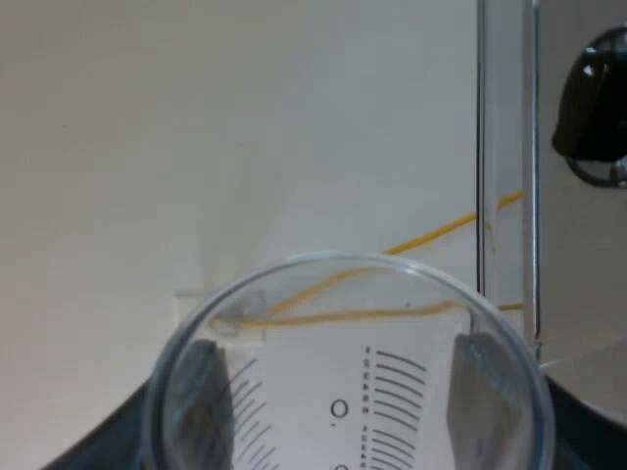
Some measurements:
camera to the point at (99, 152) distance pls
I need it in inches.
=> In camera coordinates, the point at (99, 152) has a depth of 34 inches.
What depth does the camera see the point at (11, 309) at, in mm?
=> The z-distance from the camera to the point at (11, 309) is 843 millimeters.
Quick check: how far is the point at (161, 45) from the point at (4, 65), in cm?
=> The vector from the point at (161, 45) to the point at (4, 65) has a length of 21 centimeters.
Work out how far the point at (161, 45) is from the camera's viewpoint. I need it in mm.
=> The point at (161, 45) appears at a camera distance of 853 millimeters.
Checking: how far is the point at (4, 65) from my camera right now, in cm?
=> The camera sees the point at (4, 65) at a depth of 82 centimeters.
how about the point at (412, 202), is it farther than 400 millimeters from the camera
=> yes
